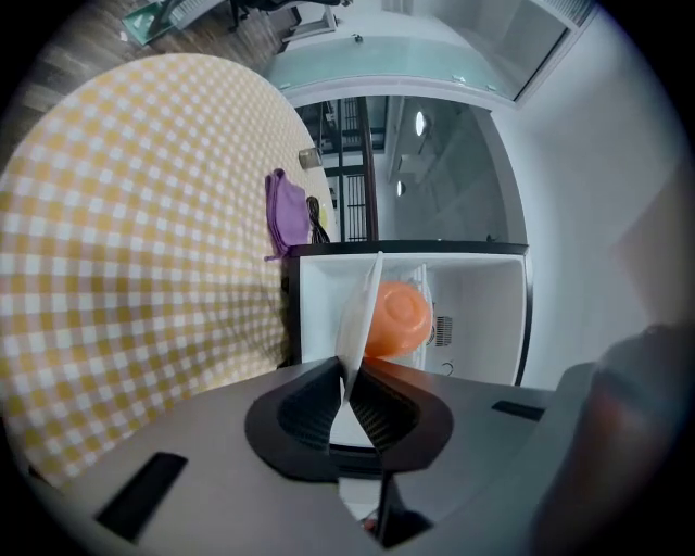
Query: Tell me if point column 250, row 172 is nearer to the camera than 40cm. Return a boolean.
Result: true
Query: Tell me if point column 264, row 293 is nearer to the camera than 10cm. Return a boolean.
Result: false
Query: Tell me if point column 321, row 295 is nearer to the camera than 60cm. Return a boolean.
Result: true
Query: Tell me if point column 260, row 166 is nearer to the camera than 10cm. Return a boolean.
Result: false
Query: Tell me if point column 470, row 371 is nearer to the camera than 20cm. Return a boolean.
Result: false
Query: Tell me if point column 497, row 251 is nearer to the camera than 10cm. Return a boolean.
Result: false
